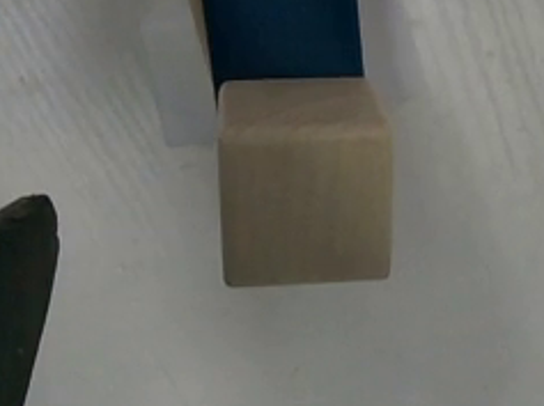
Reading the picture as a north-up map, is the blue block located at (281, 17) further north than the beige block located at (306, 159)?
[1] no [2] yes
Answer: [2] yes
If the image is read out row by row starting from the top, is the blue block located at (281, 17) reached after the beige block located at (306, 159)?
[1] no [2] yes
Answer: [1] no
